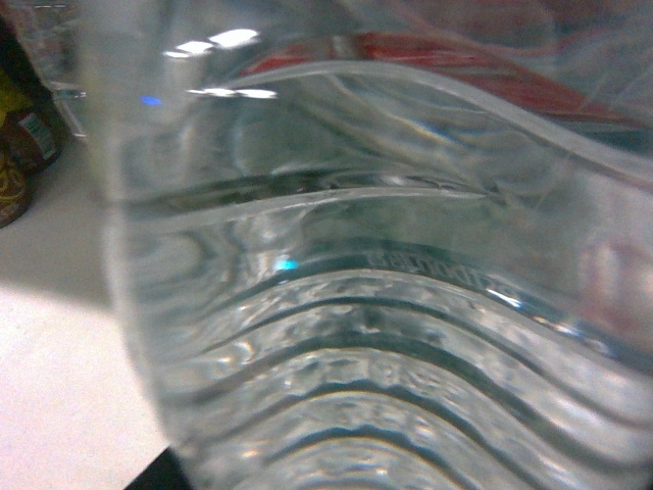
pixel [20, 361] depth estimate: 22.4 centimetres
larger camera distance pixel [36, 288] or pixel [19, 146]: pixel [19, 146]
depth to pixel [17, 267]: 27.3 centimetres
